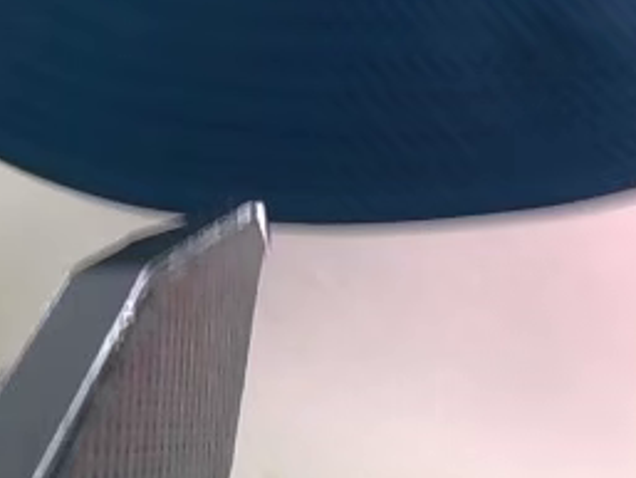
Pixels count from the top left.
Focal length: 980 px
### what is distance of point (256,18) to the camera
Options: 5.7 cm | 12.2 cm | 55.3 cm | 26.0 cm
12.2 cm

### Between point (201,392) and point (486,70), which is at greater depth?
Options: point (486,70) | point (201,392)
point (486,70)

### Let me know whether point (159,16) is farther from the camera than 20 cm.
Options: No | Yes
No

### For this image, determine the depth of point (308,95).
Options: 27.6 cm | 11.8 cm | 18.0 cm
11.8 cm

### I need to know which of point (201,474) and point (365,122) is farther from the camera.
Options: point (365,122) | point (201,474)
point (365,122)

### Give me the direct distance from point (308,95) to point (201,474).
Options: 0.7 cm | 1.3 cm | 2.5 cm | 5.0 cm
5.0 cm

